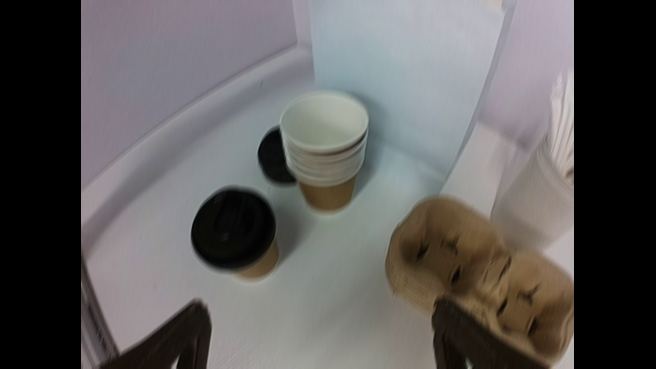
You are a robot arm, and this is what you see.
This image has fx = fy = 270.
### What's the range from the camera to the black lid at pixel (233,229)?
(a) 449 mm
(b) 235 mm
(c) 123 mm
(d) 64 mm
(b) 235 mm

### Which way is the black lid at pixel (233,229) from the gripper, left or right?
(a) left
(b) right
(a) left

